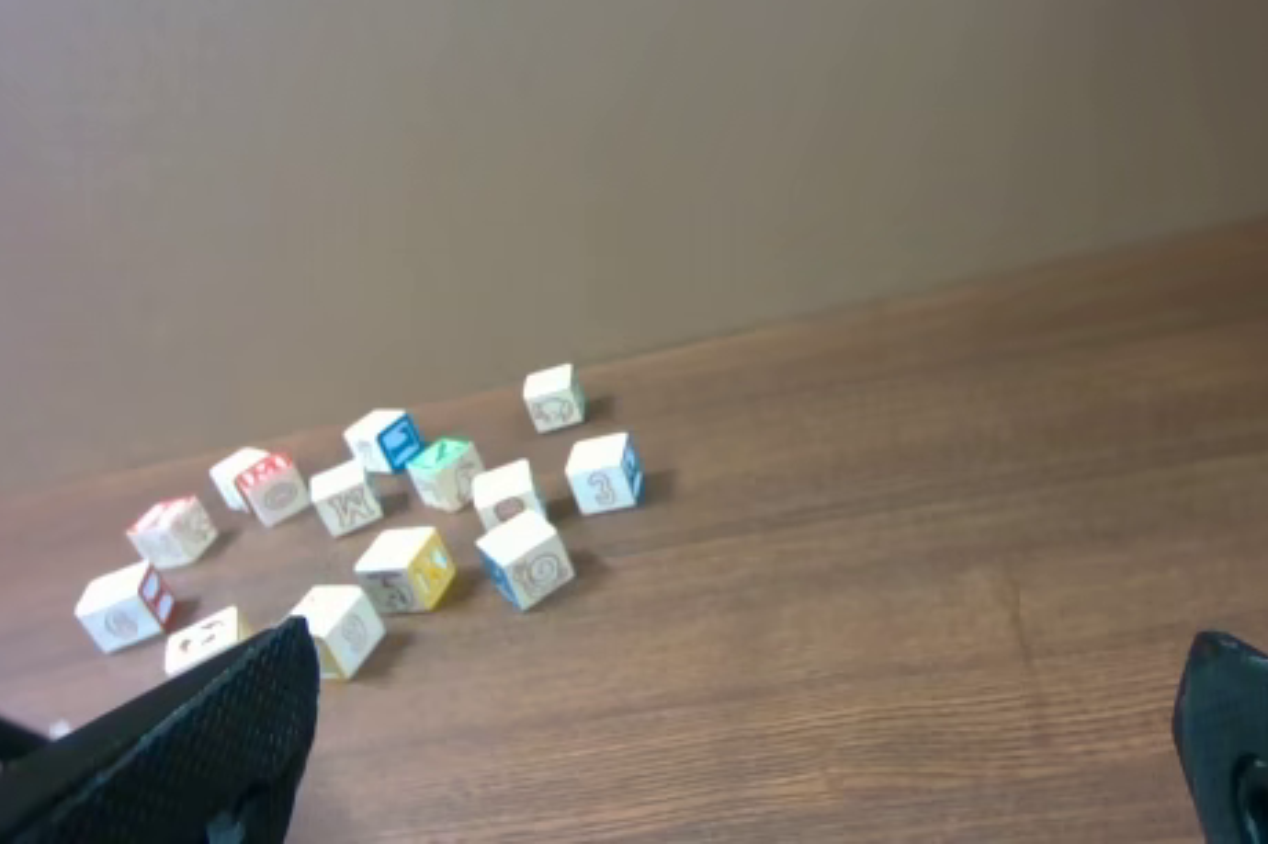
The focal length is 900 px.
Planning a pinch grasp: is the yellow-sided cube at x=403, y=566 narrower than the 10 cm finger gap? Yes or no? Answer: Yes.
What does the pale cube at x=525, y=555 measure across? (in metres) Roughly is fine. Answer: I'd put it at 0.03 m.
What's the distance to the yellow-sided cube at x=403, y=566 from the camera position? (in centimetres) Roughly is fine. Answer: Somewhere near 42 cm.
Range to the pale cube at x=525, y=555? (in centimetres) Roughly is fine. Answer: Approximately 40 cm.
